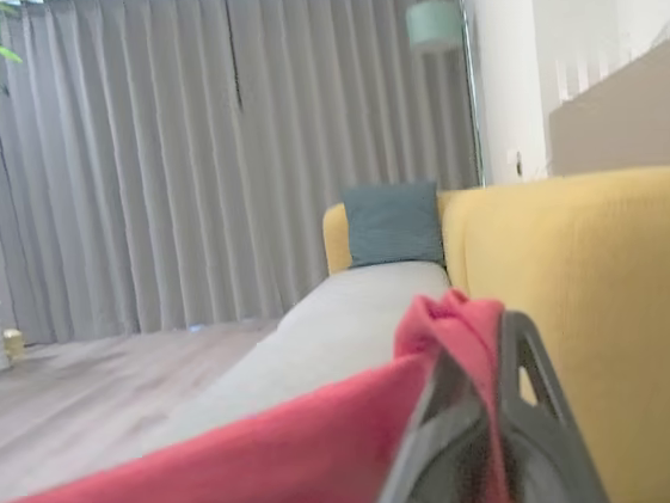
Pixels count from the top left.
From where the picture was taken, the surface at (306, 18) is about 3.82 m away.
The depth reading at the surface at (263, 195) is 3.95 m.
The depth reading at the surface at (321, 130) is 3.86 m.
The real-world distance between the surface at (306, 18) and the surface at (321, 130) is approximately 0.67 m.
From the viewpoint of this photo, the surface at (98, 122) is 4.05 m away.
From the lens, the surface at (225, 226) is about 4.00 m away.
